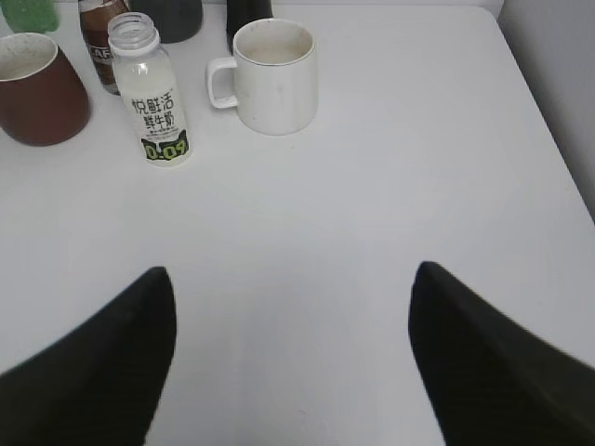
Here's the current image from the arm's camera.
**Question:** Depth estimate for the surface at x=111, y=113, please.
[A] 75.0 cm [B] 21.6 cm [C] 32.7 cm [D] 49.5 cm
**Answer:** [D]

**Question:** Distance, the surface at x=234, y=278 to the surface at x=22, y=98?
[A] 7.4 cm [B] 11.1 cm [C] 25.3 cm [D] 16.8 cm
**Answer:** [C]

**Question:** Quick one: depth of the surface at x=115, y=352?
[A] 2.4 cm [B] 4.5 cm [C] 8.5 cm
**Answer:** [C]

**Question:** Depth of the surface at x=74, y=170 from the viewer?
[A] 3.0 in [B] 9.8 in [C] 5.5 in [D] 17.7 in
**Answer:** [D]

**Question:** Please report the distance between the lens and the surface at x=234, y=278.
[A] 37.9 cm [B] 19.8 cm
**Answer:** [A]

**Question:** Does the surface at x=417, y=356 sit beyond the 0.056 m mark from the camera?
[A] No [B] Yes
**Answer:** [B]

